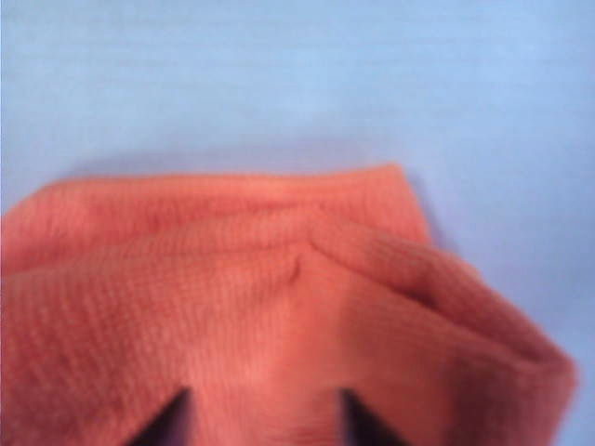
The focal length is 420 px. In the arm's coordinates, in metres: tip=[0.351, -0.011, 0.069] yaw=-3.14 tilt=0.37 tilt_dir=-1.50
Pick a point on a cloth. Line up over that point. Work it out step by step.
Cloth: pixel (263, 293)
Where the gripper would land: (277, 333)
Offset right in the picture ≈ -0.004 m
Offset up in the picture ≈ 0.014 m
Picture right, in the arm's axes = (cos(yaw), sin(yaw)) = (cos(-3.14), sin(-3.14)) = (-1.000, -0.002)
Picture up, in the arm's axes = (-sin(yaw), cos(yaw)) = (0.002, -1.000)
Move = offset right × picture right + offset up × picture up = -0.004 × (-1.000, -0.002) + 0.014 × (0.002, -1.000) = (0.004, -0.014) m
New position = tip + move = (0.351, -0.011) + (0.004, -0.014) = (0.355, -0.025) m
Length of the move = √(0.004² + (-0.014)²) = 0.015 m
Lined up already (within 0.02 m)? 0.015 < 0.02, so yes
